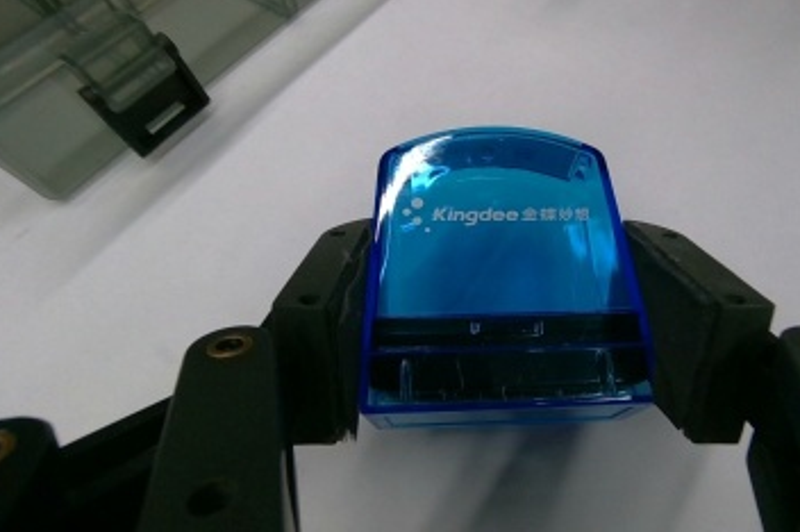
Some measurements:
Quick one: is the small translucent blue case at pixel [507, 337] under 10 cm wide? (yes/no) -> Yes.
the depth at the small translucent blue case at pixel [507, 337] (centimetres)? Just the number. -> 8.5
